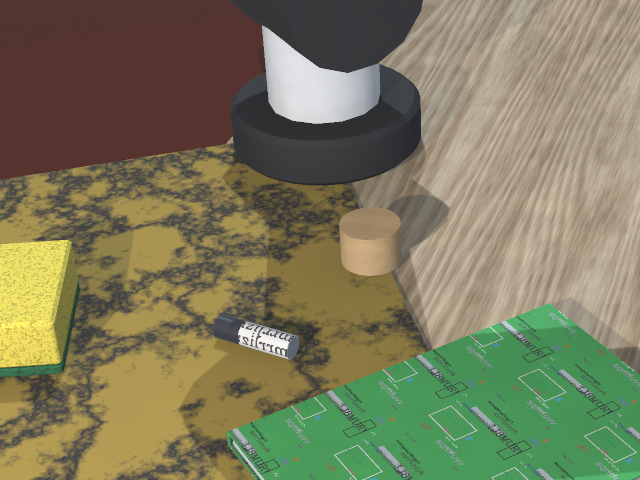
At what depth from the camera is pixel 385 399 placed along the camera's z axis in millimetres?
753

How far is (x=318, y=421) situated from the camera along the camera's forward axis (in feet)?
2.430

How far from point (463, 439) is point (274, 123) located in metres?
0.325

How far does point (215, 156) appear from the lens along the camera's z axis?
1008 millimetres

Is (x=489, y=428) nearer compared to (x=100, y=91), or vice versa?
(x=489, y=428)

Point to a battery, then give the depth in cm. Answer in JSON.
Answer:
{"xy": [256, 336], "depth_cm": 80.3}

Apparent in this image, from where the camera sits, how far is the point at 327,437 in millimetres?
729

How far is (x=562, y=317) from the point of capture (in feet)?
2.641

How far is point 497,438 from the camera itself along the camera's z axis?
721 millimetres

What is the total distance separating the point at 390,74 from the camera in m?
1.024

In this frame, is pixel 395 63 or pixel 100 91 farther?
pixel 100 91

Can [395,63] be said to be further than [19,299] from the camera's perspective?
Yes

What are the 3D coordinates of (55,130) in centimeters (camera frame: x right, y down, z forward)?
(-57.9, -24.0, 309.3)

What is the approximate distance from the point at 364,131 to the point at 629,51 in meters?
0.281

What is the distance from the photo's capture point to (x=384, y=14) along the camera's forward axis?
36.34 inches

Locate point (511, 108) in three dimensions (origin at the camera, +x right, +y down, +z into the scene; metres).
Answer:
(0.142, -0.098, 1.048)

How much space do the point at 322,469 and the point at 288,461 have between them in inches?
0.73

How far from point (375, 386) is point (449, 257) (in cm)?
15.0
